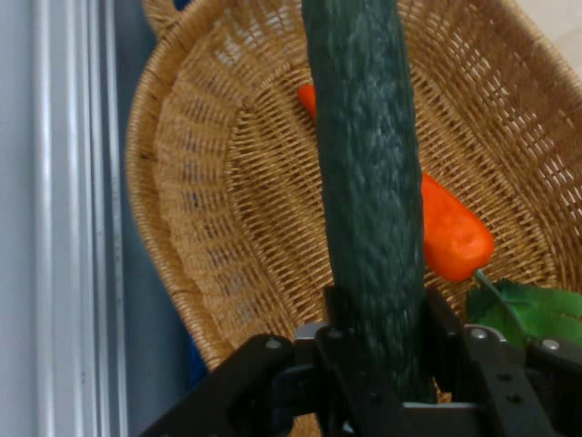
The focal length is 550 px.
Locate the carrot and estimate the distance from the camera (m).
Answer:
(450, 237), 0.336 m

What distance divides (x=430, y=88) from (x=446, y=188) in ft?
0.238

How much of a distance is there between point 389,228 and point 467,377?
4.5 centimetres

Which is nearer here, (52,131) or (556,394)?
(556,394)

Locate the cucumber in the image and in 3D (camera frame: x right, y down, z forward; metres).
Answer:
[368,182], at (0.021, -0.010, 0.151)

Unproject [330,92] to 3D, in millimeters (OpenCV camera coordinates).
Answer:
(11, -35, 154)

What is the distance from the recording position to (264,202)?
402mm

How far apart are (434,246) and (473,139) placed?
0.291ft

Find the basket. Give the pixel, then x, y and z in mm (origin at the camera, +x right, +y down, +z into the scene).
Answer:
[210, 182], at (-59, -26, 400)

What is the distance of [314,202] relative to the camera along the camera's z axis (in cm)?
39.4

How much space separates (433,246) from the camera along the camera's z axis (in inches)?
13.42

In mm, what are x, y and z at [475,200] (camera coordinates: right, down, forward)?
(124, -12, 375)

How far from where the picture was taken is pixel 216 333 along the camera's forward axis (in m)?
0.343

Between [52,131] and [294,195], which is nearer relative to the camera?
[294,195]

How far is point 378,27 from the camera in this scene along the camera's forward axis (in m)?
0.150

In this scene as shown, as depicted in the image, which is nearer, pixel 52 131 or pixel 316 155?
pixel 316 155

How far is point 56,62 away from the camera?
471 mm

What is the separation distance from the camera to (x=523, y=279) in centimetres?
36.1

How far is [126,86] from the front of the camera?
48.8cm

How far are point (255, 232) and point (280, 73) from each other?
0.120 meters
